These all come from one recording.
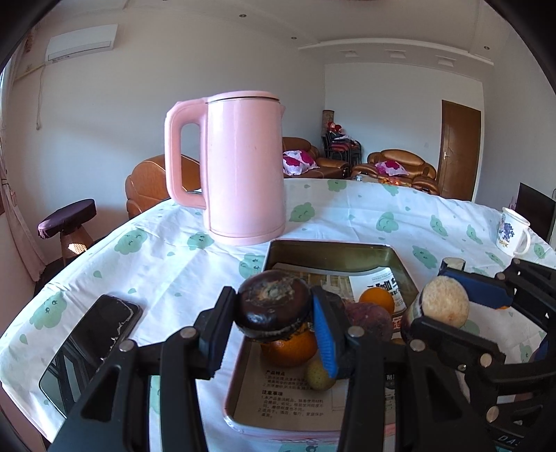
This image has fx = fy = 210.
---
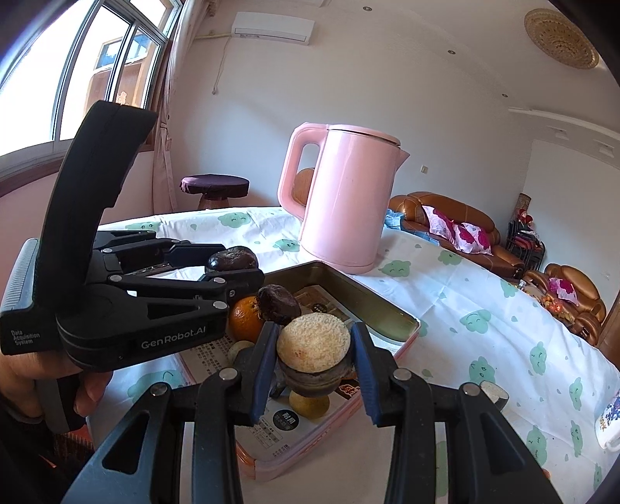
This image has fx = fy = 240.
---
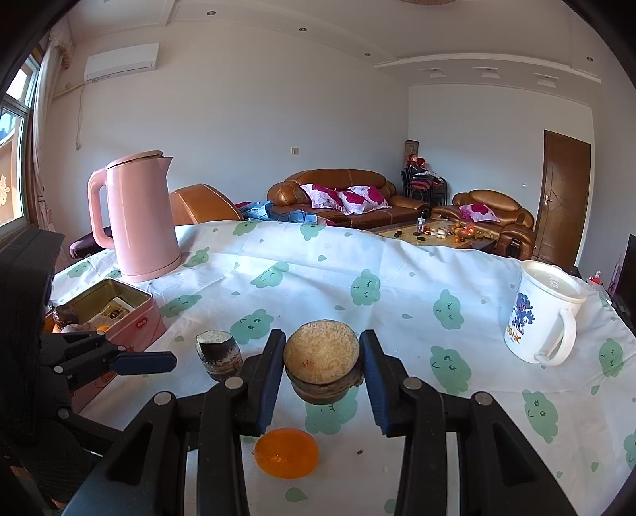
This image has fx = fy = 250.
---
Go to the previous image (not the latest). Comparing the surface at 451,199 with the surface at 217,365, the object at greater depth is the surface at 451,199.
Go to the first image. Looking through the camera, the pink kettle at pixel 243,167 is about 0.287 m away.
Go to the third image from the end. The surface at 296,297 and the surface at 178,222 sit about 0.329 m from each other.
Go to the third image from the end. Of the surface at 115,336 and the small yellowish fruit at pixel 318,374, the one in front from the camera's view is the small yellowish fruit at pixel 318,374.
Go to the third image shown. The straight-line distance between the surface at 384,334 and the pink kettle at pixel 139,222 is 0.423 m.
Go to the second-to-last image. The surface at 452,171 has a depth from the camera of 2.608 m.
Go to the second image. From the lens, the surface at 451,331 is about 0.287 m away.
